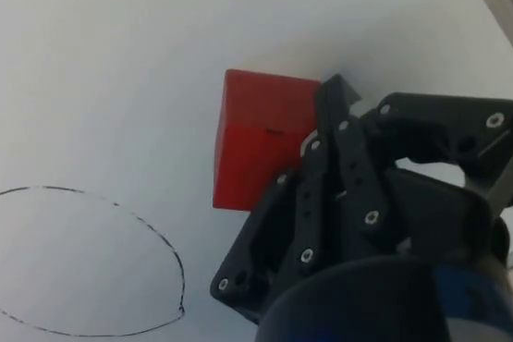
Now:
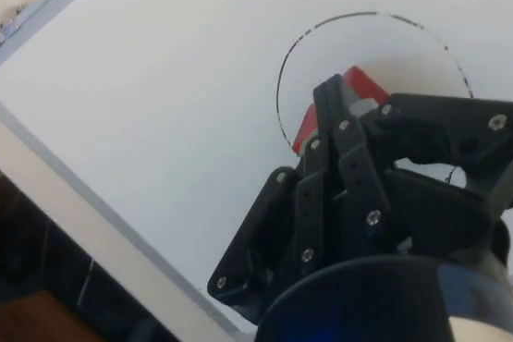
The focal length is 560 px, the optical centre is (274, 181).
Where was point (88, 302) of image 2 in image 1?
out of view
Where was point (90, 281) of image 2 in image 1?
out of view
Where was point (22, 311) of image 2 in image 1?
out of view
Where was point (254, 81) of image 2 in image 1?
out of view
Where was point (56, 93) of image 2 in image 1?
out of view
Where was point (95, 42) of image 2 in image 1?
out of view
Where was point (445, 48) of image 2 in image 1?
[115, 203]
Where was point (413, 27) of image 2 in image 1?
[73, 191]
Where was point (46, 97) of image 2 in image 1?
out of view
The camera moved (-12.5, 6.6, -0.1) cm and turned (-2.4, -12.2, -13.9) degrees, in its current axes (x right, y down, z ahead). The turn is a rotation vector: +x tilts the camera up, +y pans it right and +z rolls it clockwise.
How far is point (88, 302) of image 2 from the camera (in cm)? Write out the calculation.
Match in image 1: out of view, so can't triangulate
Depth ≈ 80.4 cm
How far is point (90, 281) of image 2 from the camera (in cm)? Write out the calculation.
Match in image 1: out of view, so can't triangulate
Depth ≈ 76.2 cm
